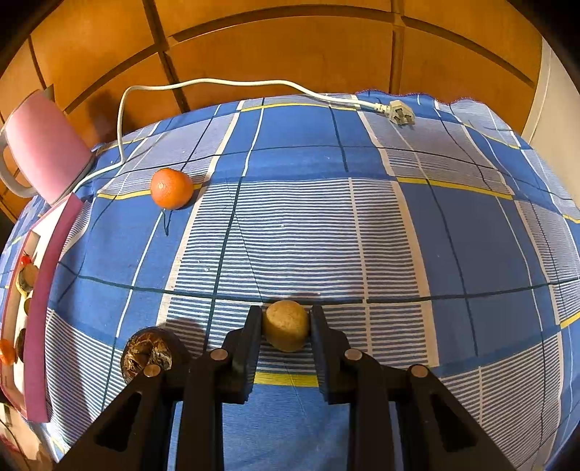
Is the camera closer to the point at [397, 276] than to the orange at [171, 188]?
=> Yes
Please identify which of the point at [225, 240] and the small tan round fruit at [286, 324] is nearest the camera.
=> small tan round fruit at [286, 324]
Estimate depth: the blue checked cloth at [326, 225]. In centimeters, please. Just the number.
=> 15.5
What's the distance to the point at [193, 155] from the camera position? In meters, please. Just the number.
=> 0.229
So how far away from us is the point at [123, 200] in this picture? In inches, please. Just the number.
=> 8.0
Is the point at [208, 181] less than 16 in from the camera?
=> Yes
